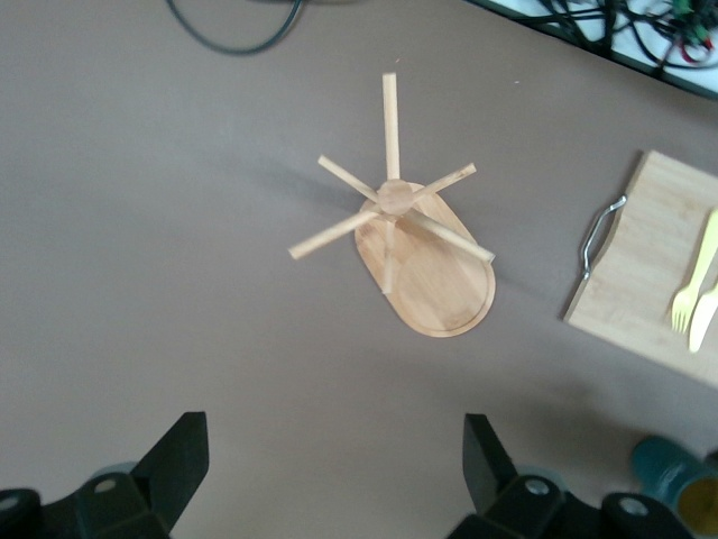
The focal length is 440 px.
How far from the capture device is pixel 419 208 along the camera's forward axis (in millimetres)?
567

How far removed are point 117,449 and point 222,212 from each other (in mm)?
383

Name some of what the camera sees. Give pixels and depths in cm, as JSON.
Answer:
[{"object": "cup", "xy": [673, 471], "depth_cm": 52.0}]

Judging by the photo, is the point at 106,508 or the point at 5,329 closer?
the point at 106,508

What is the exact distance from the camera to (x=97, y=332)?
61.7 cm

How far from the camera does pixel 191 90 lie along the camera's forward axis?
0.58m

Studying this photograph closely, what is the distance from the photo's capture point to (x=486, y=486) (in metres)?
0.12

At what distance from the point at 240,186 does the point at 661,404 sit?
0.64 metres

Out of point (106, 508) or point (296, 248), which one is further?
point (296, 248)

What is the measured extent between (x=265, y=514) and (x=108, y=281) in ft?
1.33

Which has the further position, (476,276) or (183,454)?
(476,276)

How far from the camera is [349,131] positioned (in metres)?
0.57

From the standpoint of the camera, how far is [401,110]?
1.853ft

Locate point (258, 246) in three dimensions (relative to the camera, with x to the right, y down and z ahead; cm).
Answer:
(-14.2, -3.8, 59.2)

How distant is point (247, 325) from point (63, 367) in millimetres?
282

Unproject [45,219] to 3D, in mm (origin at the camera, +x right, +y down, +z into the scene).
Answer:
(-445, -77, 605)

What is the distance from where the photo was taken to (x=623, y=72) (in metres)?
0.54

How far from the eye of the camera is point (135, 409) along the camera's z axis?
0.62m
